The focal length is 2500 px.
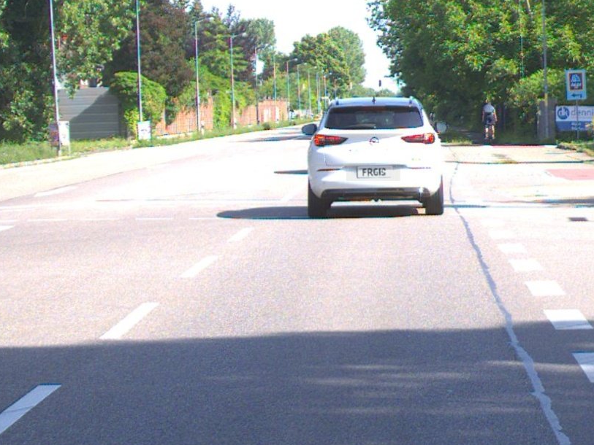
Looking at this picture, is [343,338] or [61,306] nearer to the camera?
[343,338]

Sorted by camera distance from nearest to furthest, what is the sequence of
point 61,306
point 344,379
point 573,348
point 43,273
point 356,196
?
point 344,379 < point 573,348 < point 61,306 < point 43,273 < point 356,196

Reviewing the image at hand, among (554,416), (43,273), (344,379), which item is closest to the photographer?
(554,416)

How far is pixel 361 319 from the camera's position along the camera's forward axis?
17.8 m

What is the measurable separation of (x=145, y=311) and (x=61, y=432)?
6.78 m

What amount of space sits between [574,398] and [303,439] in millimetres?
2063

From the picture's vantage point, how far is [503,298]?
19.6m

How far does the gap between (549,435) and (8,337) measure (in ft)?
20.6

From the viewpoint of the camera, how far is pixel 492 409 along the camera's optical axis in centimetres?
1257

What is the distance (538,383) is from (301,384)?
1299mm

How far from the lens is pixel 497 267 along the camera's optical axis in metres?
23.2

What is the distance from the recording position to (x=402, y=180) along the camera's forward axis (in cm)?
3240

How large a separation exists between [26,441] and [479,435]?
209 cm

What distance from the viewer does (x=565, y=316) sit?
17.8m

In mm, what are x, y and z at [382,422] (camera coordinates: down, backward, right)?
(964, -12151, 413)

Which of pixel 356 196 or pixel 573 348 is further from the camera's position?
pixel 356 196

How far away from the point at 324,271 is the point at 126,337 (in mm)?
6202

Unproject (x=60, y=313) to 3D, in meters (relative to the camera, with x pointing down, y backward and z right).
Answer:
(0.67, -18.76, -1.75)

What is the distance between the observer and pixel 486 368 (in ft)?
47.4

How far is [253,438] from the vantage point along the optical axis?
11.6 meters

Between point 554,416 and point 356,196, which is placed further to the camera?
point 356,196

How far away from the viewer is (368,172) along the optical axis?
32478 millimetres

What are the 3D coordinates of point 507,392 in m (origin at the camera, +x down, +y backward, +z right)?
(0.90, -13.24, 1.11)
